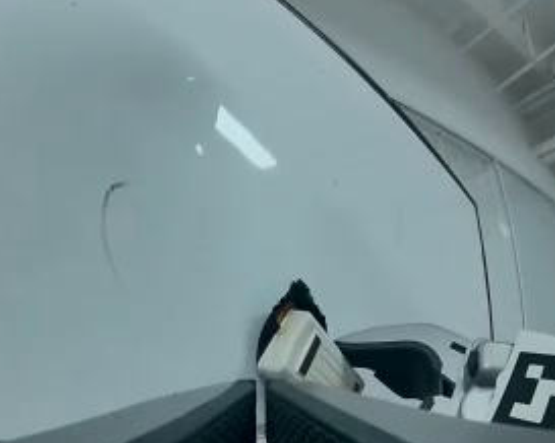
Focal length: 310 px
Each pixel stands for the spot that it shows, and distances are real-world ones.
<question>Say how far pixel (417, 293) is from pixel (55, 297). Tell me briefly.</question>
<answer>roughly 45.5 centimetres</answer>
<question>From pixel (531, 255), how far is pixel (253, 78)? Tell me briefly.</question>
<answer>approx 219.6 centimetres</answer>
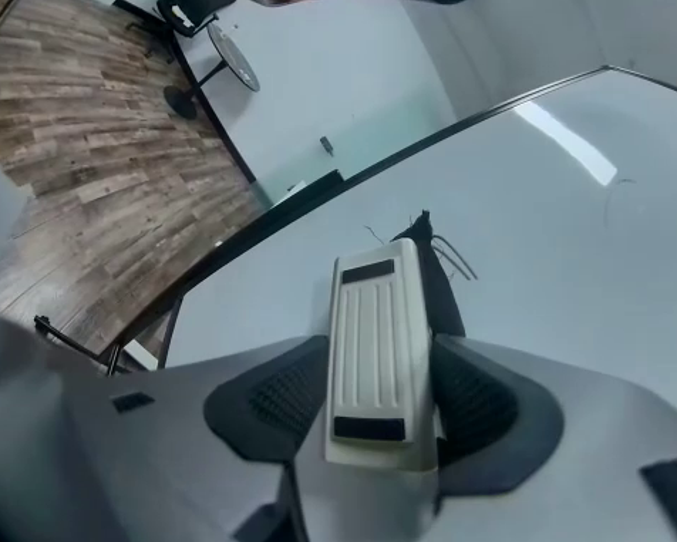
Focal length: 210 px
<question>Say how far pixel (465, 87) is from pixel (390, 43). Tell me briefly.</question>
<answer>roughly 96.6 centimetres</answer>
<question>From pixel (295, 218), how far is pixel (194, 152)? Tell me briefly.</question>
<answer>approx 198.0 centimetres</answer>
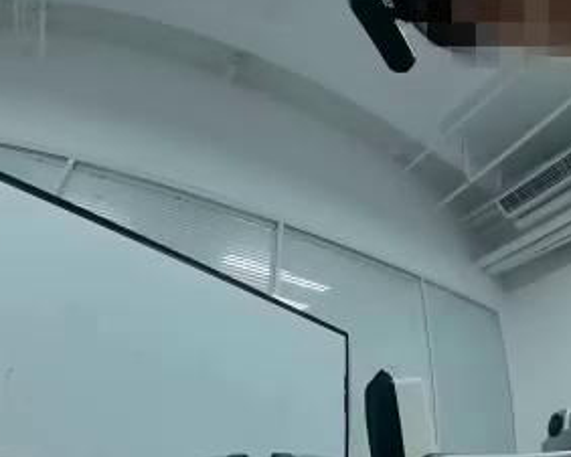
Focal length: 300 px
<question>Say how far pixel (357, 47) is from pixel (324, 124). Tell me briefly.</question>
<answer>roughly 68.5 centimetres</answer>
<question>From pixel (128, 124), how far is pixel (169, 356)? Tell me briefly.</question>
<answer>approx 149.5 centimetres</answer>
